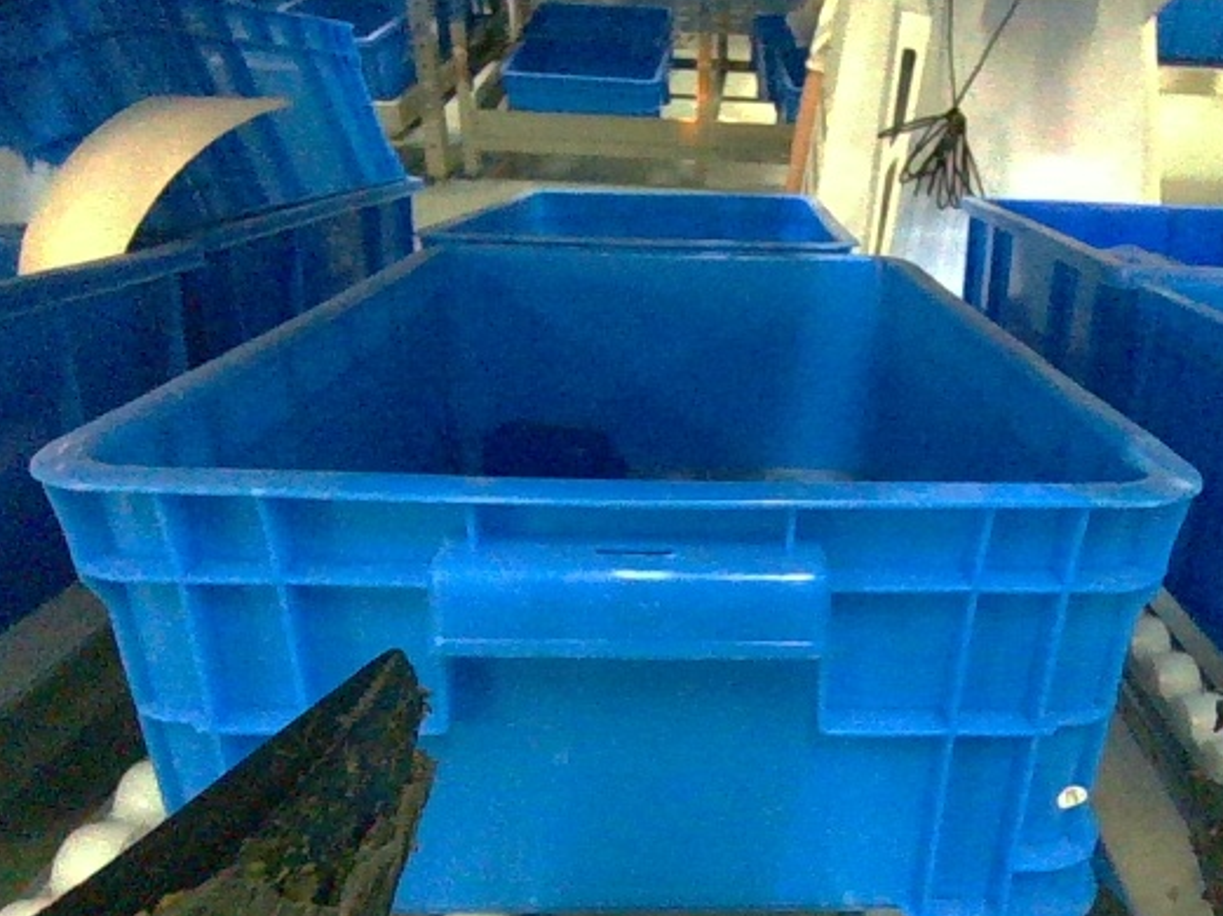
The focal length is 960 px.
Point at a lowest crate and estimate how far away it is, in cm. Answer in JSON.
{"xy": [787, 649], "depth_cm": 25.1}
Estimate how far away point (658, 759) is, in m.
0.29
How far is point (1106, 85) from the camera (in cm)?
125.3
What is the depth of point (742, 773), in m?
0.29
